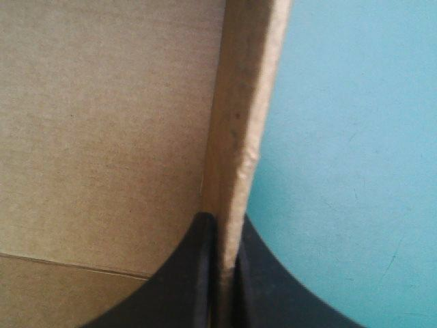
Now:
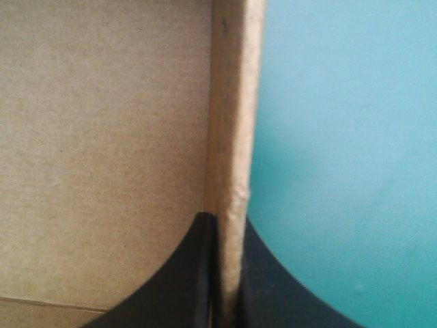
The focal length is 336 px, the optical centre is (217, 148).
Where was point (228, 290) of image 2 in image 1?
moved
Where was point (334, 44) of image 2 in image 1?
out of view
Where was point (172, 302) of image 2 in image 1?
on the gripper
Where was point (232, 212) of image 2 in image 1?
moved
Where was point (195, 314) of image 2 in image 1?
on the gripper
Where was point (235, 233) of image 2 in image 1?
moved
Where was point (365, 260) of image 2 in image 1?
out of view
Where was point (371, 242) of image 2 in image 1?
out of view
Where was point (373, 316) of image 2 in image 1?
out of view
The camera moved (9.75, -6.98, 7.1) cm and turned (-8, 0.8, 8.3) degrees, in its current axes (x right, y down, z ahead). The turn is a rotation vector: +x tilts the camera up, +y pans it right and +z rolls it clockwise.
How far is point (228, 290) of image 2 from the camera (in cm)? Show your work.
In image 1: it moved, so can't triangulate
Estimated depth ≈ 8.3 cm
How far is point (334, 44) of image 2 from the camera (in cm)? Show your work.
In image 1: out of view, so can't triangulate
Estimated depth ≈ 17.5 cm
